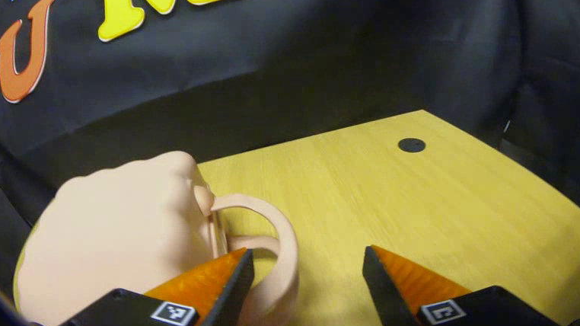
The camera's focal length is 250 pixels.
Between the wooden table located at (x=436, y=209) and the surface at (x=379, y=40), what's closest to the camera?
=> the wooden table located at (x=436, y=209)
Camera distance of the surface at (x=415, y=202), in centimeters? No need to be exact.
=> around 29 cm
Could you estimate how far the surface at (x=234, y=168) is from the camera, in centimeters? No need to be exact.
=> around 44 cm
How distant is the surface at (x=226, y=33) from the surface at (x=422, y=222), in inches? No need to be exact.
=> around 17 in
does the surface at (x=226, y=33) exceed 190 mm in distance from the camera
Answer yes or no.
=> yes
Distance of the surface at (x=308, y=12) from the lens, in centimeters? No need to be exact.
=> around 34 cm
